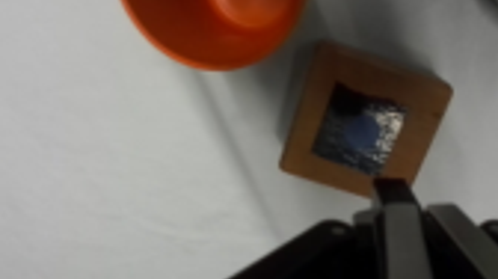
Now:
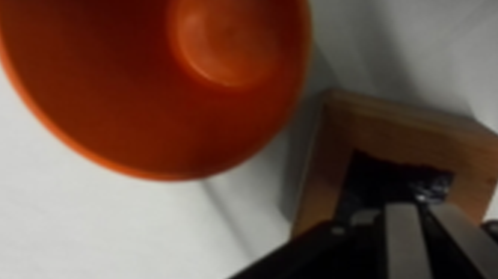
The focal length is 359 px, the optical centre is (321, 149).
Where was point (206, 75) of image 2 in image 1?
[229, 18]
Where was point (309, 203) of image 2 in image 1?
[299, 120]
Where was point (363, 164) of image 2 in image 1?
[341, 93]
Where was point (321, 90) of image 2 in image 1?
[317, 40]
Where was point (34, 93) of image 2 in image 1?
[130, 0]
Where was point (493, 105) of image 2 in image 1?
[448, 64]
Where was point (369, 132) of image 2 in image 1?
[348, 68]
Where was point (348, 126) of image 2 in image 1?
[333, 62]
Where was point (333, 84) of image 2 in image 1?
[326, 36]
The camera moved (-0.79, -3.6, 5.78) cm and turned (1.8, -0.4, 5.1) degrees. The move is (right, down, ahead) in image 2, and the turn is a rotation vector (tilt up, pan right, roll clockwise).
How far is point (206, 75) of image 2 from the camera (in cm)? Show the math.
Same point in image 1: (229, 18)
Lens distortion: small
Corrected for the turn = (229, 18) rotated by (-1.8, 0.4, -5.1) degrees = (222, 39)
Shift in y = 39 - 75 = -36 px
Pixels from centre = 39 - 149 = -110 px
Depth = (focal length * move down - pixels from centre * move ahead) / shift = (359 * (-3.6) - (-110) * 5.78) / (-36) = (-1292.4 - (-635.8)) / (-36) = -656.6 / (-36) = 18.2 cm
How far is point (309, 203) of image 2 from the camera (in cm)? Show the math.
Same point in image 1: (299, 120)
Lens distortion: small
Corrected for the turn = (299, 120) rotated by (-1.8, 0.4, -5.1) degrees = (300, 133)
Shift in y = 133 - 203 = -70 px
Pixels from centre = 133 - 149 = -16 px
Depth = (focal length * move down - pixels from centre * move ahead) / shift = (359 * (-3.6) - (-16) * 5.78) / (-70) = (-1292.4 - (-92.48)) / (-70) = -1199.92 / (-70) = 17.1 cm
